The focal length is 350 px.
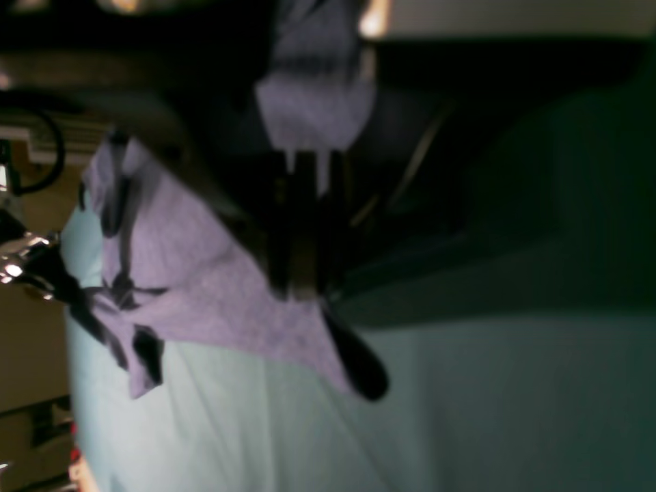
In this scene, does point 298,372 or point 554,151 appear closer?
point 554,151

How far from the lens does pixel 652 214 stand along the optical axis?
10.4 cm

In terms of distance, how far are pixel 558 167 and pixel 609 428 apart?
80mm

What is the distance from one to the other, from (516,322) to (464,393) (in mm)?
37

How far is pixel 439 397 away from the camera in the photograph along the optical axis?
15.4 centimetres

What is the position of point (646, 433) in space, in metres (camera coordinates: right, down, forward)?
(0.090, 0.053, 0.106)

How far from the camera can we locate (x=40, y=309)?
6.969 ft

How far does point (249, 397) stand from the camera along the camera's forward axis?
0.910 ft

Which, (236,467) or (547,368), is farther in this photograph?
(236,467)

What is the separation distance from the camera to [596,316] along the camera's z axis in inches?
4.50

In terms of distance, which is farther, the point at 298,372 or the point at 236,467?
the point at 236,467

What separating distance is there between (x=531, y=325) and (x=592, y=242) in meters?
0.033

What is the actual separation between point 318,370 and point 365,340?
41 millimetres

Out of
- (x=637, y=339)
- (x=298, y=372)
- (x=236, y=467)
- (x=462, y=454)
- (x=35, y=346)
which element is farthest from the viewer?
(x=35, y=346)

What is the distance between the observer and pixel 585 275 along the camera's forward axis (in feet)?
0.379

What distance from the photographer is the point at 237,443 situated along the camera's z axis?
295 mm

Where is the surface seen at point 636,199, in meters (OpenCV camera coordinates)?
(0.086, -0.013, 0.106)

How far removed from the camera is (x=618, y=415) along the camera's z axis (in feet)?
0.365

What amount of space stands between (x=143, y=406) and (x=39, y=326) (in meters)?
2.192

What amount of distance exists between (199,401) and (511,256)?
33.0cm

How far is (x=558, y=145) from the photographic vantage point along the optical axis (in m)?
0.119

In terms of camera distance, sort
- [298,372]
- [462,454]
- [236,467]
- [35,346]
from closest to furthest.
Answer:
[462,454]
[298,372]
[236,467]
[35,346]

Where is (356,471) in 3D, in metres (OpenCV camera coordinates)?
(0.015, 0.119, 0.193)
